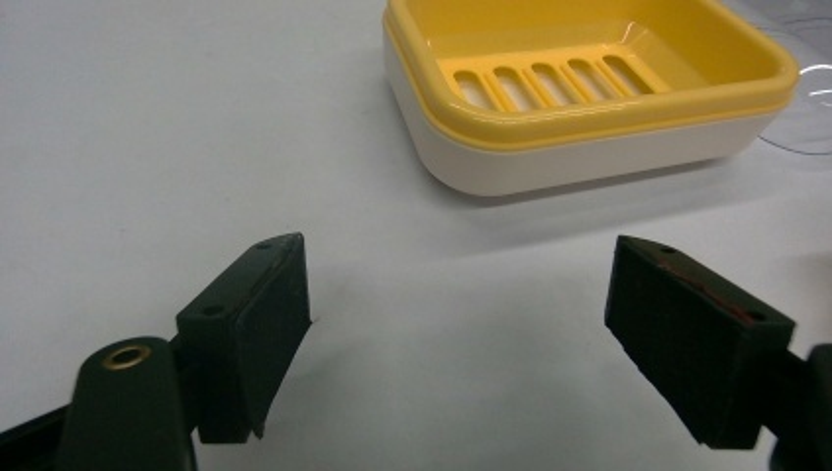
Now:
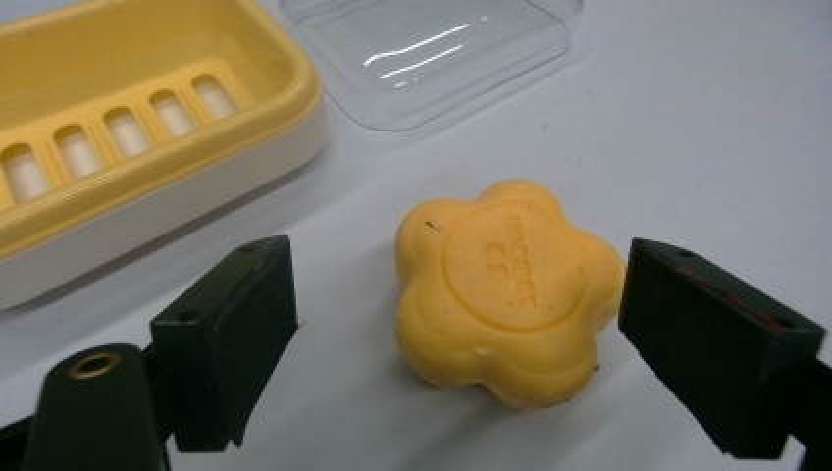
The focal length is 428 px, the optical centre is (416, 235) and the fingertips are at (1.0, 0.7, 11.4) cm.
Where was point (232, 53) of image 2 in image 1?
[646, 43]
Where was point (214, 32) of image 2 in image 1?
[632, 22]
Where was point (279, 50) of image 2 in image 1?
[754, 45]
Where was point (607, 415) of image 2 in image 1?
out of view
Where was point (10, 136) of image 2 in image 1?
[461, 64]
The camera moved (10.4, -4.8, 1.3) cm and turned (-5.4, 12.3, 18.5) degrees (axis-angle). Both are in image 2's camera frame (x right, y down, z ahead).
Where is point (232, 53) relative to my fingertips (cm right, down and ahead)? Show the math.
Same point in image 1: (646, 43)
Lens distortion: small
Without the rotation = (646, 43) rotated by (5.4, -12.3, -18.5) degrees = (473, -40)
Parallax in x = 473 − 232 = 241 px
Pixels from centre = 473 − 416 = 57 px
Depth = (focal length × move right − pixels from centre × move ahead) ÷ parallax = (428 × 10.4 − 57 × 1.3) ÷ 241 = (4451.2 − 74.1) ÷ 241 = 4377.1 ÷ 241 = 18.2 cm
Right of the camera = (x − centre x) × depth ÷ focal length = (232 − 416) × 18.2 ÷ 428 = -7.8 cm
Down from the camera = (y − centre y) × depth ÷ focal length = (53 − 235) × 18.2 ÷ 428 = -7.7 cm
From the fingertips = (right, down, depth) − fingertips = (-7.8, -7.7, 18.2) − (1.0, 0.7, 11.4) = (-8.8, -8.4, 6.8) cm
Between the fingers? no
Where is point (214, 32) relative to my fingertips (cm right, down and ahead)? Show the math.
Same point in image 1: (632, 22)
Lens distortion: small
Without the rotation = (632, 22) rotated by (5.4, -12.3, -18.5) degrees = (455, -58)
Parallax in x = 455 − 214 = 241 px
Pixels from centre = 455 − 416 = 39 px
Depth = (focal length × move right − pixels from centre × move ahead) ÷ parallax = (428 × 10.4 − 39 × 1.3) ÷ 241 = (4451.2 − 50.7) ÷ 241 = 4400.5 ÷ 241 = 18.3 cm
Right of the camera = (x − centre x) × depth ÷ focal length = (214 − 416) × 18.3 ÷ 428 = -8.6 cm
Down from the camera = (y − centre y) × depth ÷ focal length = (32 − 235) × 18.3 ÷ 428 = -8.7 cm
From the fingertips = (right, down, depth) − fingertips = (-8.6, -8.7, 18.3) − (1.0, 0.7, 11.4) = (-9.6, -9.4, 6.9) cm
Between the fingers? no
